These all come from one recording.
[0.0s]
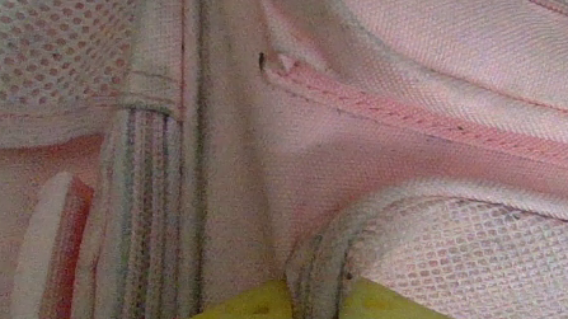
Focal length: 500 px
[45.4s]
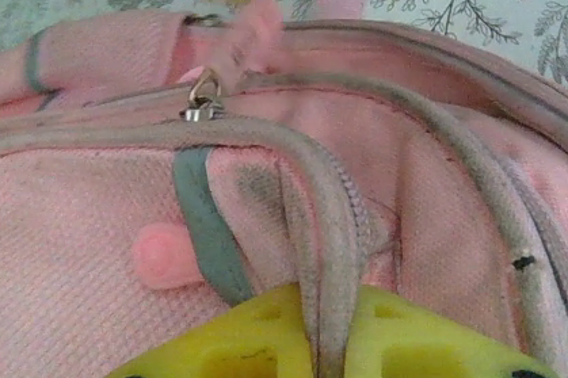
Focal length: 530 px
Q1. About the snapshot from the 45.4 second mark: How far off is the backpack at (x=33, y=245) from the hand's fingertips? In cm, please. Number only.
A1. 7.8

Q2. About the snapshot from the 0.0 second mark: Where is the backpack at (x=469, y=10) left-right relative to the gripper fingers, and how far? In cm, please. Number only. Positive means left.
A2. -3.2

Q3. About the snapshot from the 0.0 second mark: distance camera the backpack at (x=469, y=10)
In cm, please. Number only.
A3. 10.4

